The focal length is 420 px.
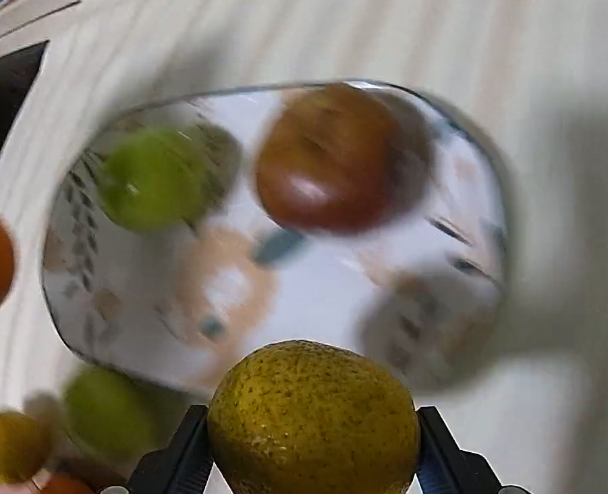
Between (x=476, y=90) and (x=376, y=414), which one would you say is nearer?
(x=376, y=414)

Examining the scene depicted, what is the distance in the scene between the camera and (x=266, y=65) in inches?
9.73

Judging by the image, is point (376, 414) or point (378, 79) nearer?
point (376, 414)

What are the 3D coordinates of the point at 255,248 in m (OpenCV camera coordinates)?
(-0.025, 0.001, 0.212)

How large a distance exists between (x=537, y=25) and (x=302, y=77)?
144 millimetres

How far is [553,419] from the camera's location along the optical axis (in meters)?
0.15

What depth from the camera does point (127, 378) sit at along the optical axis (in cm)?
20.2

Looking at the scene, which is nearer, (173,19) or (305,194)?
(305,194)

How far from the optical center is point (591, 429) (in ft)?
0.47

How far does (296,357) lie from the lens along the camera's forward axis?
0.10m

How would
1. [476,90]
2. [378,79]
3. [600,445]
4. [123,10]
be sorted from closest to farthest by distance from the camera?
[600,445], [476,90], [378,79], [123,10]

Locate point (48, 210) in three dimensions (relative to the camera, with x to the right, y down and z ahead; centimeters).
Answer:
(-21.1, -3.7, 30.1)

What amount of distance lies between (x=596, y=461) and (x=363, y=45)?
0.823ft

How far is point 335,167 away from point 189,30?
0.22 meters

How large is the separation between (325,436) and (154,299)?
0.560ft

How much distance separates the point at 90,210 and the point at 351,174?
0.648 feet

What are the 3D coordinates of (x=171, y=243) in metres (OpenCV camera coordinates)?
(-0.076, -0.003, 0.232)

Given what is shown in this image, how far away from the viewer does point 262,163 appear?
15.9cm

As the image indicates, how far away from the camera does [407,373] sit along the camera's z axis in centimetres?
16.0

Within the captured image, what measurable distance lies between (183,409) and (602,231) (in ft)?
0.78

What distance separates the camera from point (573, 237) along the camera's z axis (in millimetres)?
165

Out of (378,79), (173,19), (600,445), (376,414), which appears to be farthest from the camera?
(173,19)

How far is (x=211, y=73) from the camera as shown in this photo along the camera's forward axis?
0.26 metres
